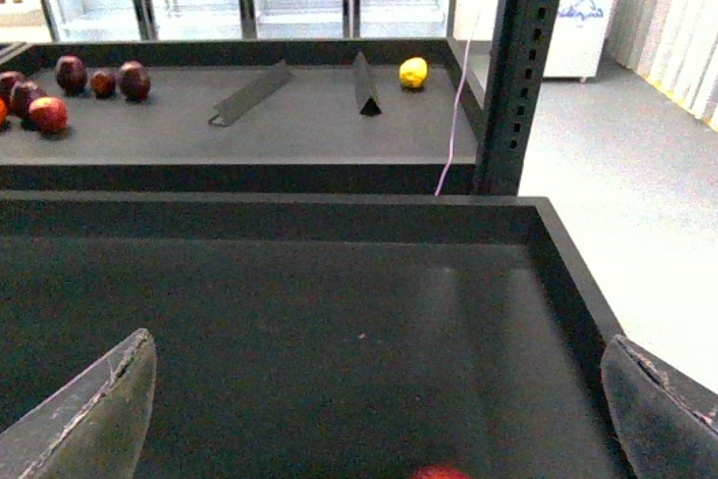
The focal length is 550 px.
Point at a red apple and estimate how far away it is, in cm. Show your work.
Position in the image: (49, 115)
Edge pixels: (29, 114), (67, 114)
Size in pixels = 67 − 29 = 38 px
Actual size ≈ 7.6 cm
Depth = focal length × actual size ÷ size in pixels = 550 × 7.6 ÷ 38 = 110.0 cm
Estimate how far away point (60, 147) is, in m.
1.095
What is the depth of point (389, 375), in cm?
60.8
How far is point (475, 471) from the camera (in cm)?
50.6
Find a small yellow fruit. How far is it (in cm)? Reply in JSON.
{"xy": [413, 70], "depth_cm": 133.8}
